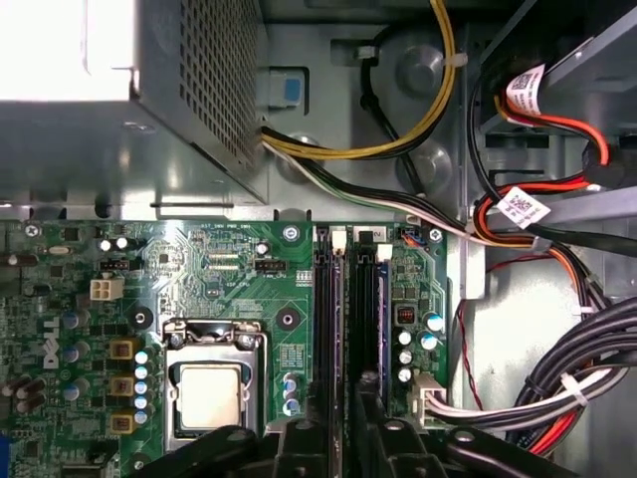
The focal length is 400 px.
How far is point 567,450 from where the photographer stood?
0.708ft

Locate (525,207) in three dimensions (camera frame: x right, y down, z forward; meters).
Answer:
(0.067, -0.012, 0.127)

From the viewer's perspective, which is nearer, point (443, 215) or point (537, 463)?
point (537, 463)

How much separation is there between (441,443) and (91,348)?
0.178 metres

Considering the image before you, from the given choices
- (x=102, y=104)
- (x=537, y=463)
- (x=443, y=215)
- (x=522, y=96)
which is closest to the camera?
(x=102, y=104)

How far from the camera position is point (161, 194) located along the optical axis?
0.174 m

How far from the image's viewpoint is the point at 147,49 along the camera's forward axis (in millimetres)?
63

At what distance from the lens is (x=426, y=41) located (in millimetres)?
211

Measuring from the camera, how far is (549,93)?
14.6 cm

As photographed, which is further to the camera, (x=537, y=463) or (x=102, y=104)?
(x=537, y=463)

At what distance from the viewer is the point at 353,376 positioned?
0.178 m

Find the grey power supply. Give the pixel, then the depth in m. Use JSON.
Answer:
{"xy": [120, 60], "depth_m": 0.059}

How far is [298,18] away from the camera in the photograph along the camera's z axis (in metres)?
0.208

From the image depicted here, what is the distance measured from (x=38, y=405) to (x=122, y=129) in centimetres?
19.3

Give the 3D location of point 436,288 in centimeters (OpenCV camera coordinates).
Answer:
(6.0, 2.3, 20.0)

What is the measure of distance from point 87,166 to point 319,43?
0.488 ft

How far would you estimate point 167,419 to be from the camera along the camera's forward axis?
19.3cm

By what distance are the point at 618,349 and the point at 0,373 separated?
28.0 cm

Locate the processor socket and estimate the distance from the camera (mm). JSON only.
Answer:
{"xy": [211, 393], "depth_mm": 193}
